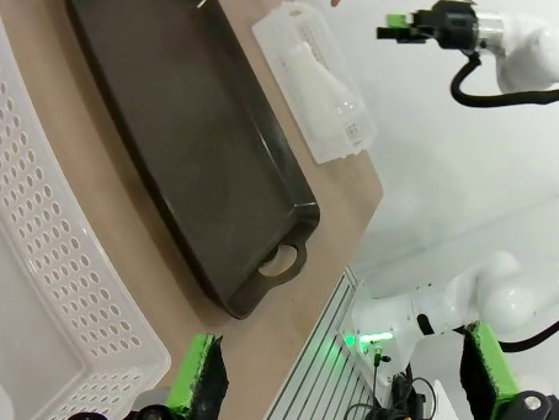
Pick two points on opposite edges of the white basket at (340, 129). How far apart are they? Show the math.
Physical span ≈ 27.8 cm
Edge pixels: (279, 7), (351, 154)
Span in the image = √((351 - 279)² + (154 - 7)²) = 164 px
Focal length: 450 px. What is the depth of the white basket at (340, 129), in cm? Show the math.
Distance = focal length × physical span / span in the image = 450 × 27.8 / 164 = 76.3 cm
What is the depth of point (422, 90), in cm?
156.1
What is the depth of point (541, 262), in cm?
85.0
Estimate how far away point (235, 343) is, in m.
0.443
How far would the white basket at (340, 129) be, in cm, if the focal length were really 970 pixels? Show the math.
Distance = focal length × physical span / span in the image = 970 × 27.8 / 164 = 164.4 cm
